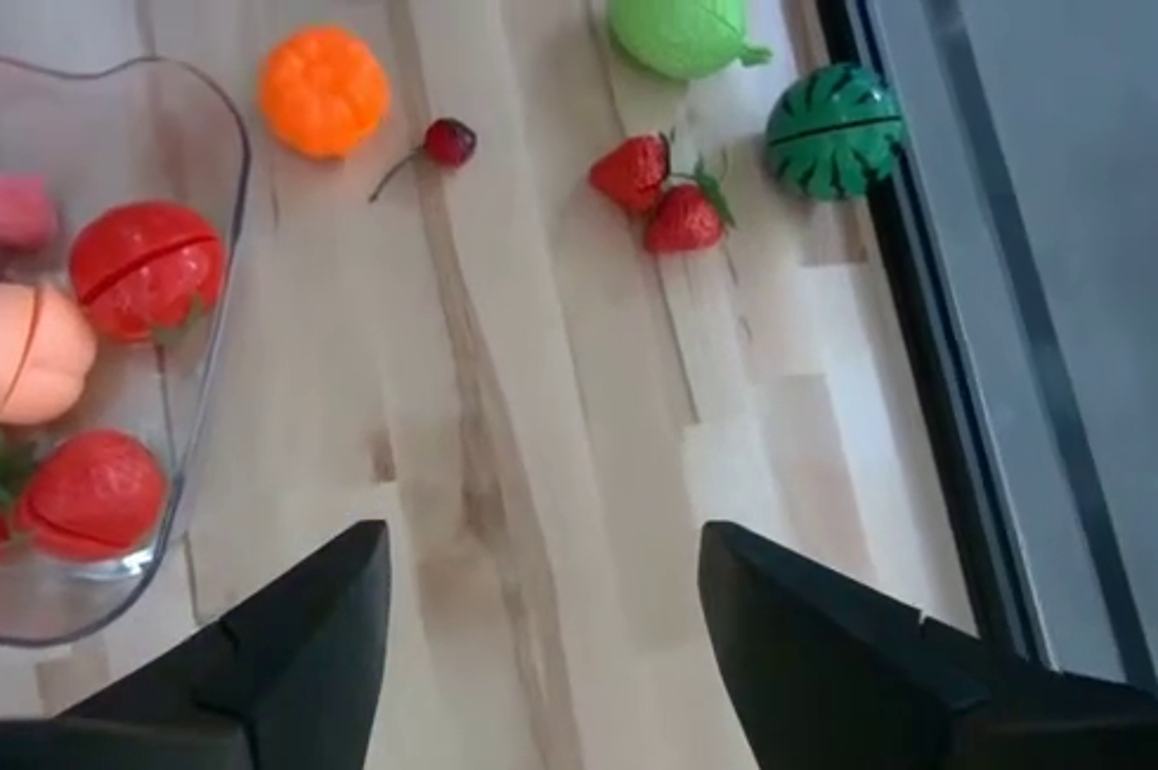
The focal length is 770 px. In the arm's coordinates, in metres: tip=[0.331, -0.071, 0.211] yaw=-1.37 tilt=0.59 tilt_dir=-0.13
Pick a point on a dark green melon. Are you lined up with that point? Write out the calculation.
Dark green melon: at (835, 131)
Spot straight below the gripper: (406, 566)
Gap right in the picture ≈ 0.185 m
Gap up in the picture ≈ 0.194 m
Picture right, in the arm's axes = (cos(yaw), sin(yaw)) = (cos(-1.37), sin(-1.37)) = (0.199, -0.980)
Picture up, in the arm's axes = (-sin(yaw), cos(yaw)) = (0.980, 0.199)
Move = gap right × picture right + gap up × picture up = 0.185 × (0.199, -0.980) + 0.194 × (0.980, 0.199) = (0.227, -0.143) m
Target = tip + move = (0.331, -0.071) + (0.227, -0.143) = (0.558, -0.214) m
Length of the move = √(0.227² + (-0.143)²) = 0.268 m
Lined up (within 0.02 m)? 0.268 ≥ 0.02, so no
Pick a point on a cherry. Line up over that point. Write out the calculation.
Cherry: at (445, 142)
Spot straight below the gripper: (406, 566)
Gap right in the picture ≈ 0.011 m
Gap up in the picture ≈ 0.184 m
Picture right, in the arm's axes = (cos(yaw), sin(yaw)) = (cos(-1.37), sin(-1.37)) = (0.199, -0.980)
Picture up, in the arm's axes = (-sin(yaw), cos(yaw)) = (0.980, 0.199)
Move = gap right × picture right + gap up × picture up = 0.011 × (0.199, -0.980) + 0.184 × (0.980, 0.199) = (0.183, 0.026) m
Target = tip + move = (0.331, -0.071) + (0.183, 0.026) = (0.514, -0.045) m
Length of the move = √(0.183² + 0.026²) = 0.185 m
Lined up before the move (within 0.02 m)? 0.185 ≥ 0.02, so no
